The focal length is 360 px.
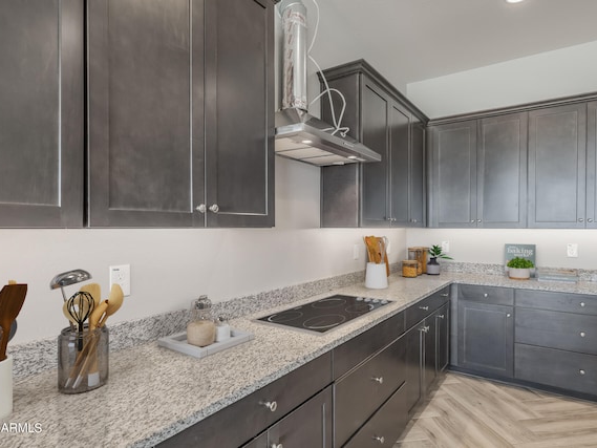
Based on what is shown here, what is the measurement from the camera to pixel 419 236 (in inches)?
158

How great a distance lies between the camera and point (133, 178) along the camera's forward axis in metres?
1.04

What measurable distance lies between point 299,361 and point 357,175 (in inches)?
55.6

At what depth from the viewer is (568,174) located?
3.00m

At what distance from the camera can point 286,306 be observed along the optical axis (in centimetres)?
215

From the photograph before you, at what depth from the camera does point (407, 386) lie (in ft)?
7.47

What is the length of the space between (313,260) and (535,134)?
2.34 m

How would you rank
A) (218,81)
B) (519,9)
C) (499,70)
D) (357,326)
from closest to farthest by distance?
(218,81) < (357,326) < (519,9) < (499,70)

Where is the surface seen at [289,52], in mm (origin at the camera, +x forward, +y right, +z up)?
(1983, -51, 944)

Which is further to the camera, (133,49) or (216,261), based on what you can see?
(216,261)

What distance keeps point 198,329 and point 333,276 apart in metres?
1.44

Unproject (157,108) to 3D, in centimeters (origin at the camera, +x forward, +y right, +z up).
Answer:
(111, -43, 36)

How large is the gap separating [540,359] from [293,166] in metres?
2.54

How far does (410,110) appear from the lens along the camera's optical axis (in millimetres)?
3146

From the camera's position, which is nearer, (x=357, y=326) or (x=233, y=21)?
(x=233, y=21)

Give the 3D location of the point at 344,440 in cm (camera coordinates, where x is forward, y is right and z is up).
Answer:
(158, 20, -96)

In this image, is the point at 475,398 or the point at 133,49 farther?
the point at 475,398

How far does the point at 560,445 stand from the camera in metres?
2.22

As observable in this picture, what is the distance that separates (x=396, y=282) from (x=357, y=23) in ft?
6.84

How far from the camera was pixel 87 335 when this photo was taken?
1061 mm

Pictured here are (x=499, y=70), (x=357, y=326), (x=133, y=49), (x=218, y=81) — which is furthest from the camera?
(x=499, y=70)

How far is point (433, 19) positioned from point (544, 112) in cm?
131

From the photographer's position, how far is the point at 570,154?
9.83ft
